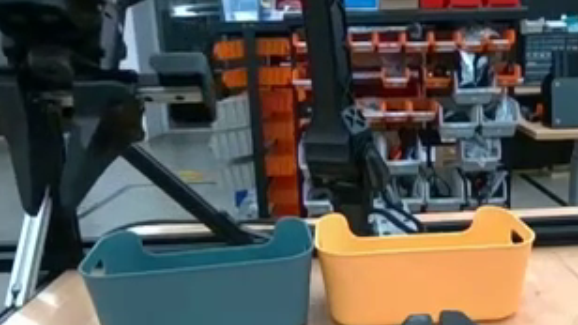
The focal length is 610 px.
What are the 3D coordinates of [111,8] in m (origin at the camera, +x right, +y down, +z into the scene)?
(-0.113, -0.098, 0.428)

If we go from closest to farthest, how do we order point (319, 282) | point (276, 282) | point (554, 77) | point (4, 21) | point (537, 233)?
point (4, 21) < point (276, 282) < point (319, 282) < point (537, 233) < point (554, 77)

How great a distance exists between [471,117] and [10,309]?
198.1 cm

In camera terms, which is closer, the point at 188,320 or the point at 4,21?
the point at 4,21

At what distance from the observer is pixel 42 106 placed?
408 millimetres

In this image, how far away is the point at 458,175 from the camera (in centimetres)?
243.6

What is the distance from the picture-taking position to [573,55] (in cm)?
235.7

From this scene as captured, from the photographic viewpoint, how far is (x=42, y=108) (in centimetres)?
40.9

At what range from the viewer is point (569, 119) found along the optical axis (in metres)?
2.311

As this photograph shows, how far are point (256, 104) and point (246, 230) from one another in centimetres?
217.2

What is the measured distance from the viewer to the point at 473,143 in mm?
2350

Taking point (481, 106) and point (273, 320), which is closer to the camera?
point (273, 320)

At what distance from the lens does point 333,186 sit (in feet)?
2.453

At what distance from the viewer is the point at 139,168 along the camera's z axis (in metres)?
0.757

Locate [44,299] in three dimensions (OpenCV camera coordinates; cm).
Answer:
(-26.8, 15.3, 69.9)

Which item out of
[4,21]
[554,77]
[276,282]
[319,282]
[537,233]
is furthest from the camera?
[554,77]

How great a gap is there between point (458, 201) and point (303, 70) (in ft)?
2.918

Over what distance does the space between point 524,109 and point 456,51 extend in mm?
461

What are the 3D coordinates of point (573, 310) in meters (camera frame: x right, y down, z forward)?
(0.273, 0.141, 0.544)

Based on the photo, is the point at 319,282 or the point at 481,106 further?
the point at 481,106

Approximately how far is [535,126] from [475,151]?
0.853 ft

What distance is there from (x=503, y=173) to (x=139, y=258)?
198.6 centimetres

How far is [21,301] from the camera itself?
0.684 m
